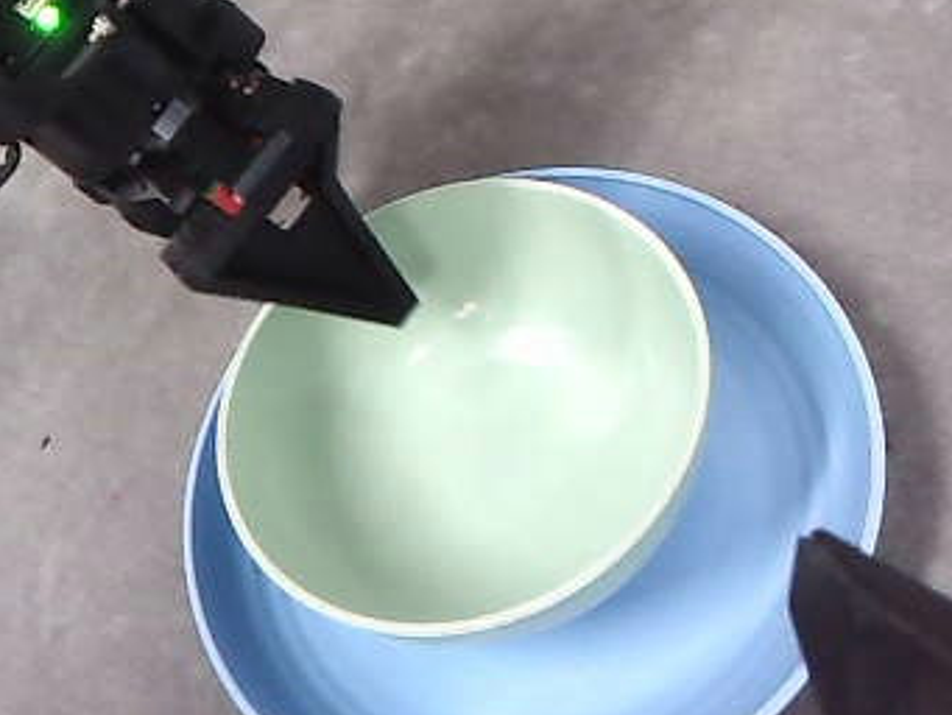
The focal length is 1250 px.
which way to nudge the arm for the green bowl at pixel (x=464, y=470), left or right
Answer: right
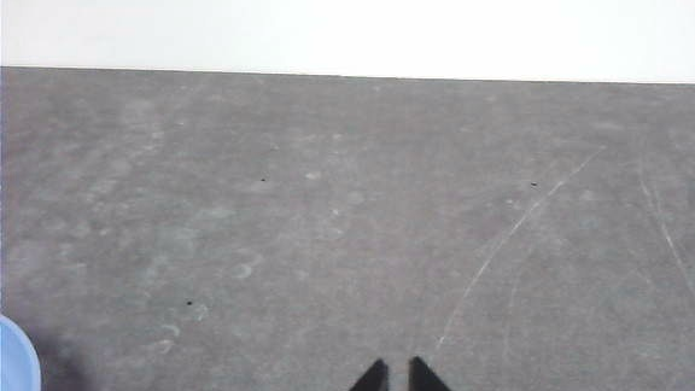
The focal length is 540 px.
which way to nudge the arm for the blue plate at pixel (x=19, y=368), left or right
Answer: left
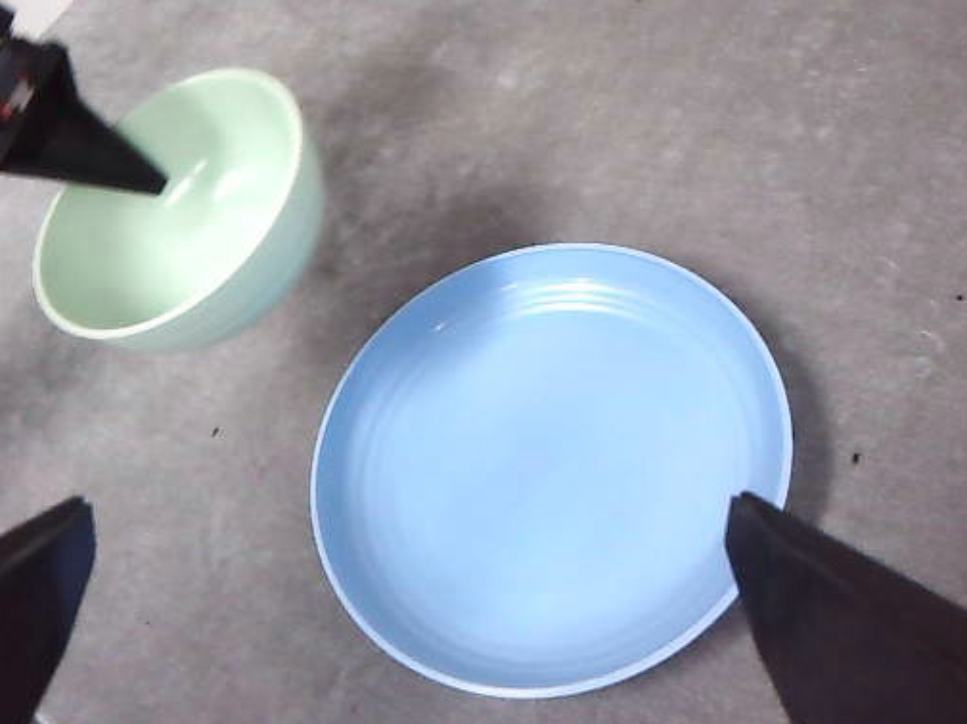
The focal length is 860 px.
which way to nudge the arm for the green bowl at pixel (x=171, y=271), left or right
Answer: left
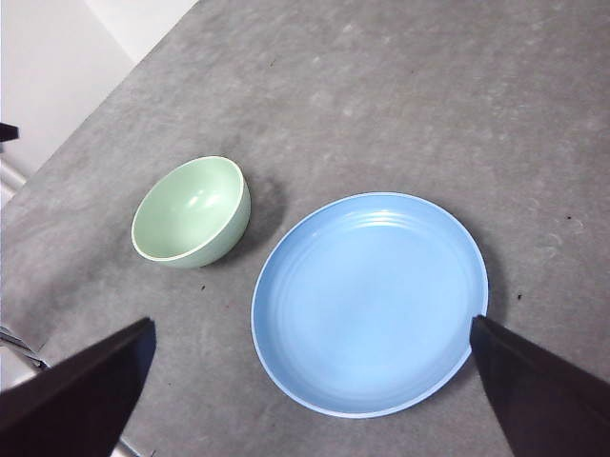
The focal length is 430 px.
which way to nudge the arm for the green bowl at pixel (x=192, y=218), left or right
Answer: left
